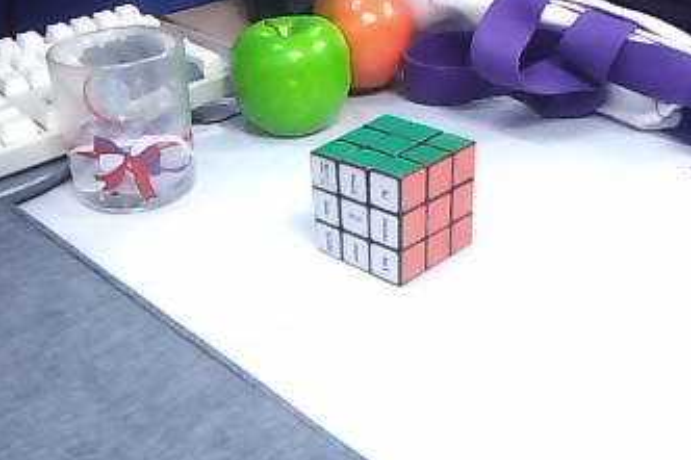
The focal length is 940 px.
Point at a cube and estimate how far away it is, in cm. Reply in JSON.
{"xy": [390, 184], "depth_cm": 42.9}
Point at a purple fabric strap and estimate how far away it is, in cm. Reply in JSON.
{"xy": [548, 69], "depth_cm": 57.6}
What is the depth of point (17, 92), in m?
0.60
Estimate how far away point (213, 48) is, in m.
0.70
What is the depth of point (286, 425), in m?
0.33
